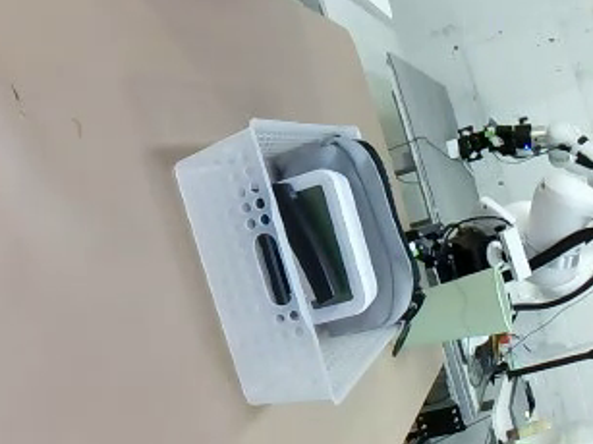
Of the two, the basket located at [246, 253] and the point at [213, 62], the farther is the point at [213, 62].
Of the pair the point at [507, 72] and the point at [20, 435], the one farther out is the point at [507, 72].
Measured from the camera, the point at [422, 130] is 2.041 m away.
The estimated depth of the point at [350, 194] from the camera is 0.671 m.
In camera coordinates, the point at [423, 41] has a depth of 3.198 m.
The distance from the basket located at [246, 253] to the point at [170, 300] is 0.066 m.
